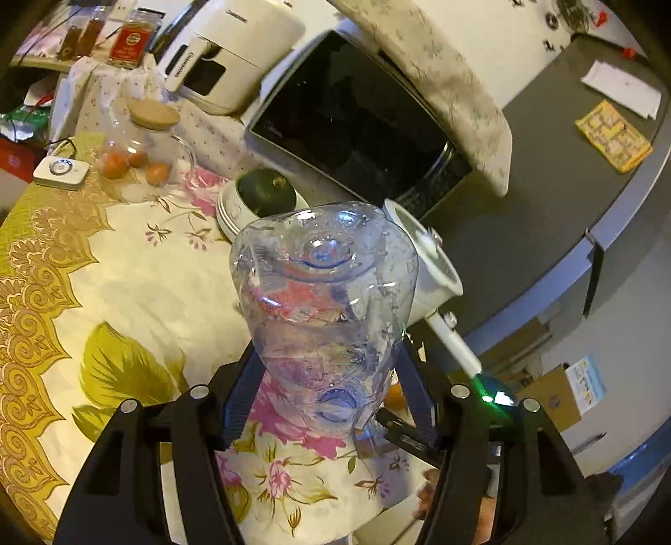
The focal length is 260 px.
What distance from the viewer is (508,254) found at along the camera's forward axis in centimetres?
54.5

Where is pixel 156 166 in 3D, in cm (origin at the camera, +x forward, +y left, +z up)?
(31.3, 27.5, 17.6)

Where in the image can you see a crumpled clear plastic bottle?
(327, 318)

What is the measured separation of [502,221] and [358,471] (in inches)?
26.53

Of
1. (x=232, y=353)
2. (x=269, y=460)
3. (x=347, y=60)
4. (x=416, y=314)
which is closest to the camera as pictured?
(x=269, y=460)

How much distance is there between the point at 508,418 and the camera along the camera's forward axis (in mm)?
62

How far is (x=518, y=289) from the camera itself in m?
0.499

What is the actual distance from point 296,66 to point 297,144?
152 mm

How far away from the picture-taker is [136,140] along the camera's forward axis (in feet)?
0.781

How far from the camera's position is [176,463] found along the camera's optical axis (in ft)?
0.141

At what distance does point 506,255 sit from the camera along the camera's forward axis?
1.802 ft

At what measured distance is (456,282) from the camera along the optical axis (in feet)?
1.521

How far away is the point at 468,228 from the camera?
0.669 m

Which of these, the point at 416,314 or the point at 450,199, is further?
the point at 450,199

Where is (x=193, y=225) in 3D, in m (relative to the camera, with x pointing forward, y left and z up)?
(0.347, 0.208, 0.079)

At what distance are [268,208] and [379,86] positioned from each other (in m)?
0.295

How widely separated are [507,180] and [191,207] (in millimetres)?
660

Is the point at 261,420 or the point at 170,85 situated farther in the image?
the point at 170,85

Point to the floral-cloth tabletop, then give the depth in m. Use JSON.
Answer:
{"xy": [138, 285], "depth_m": 0.234}
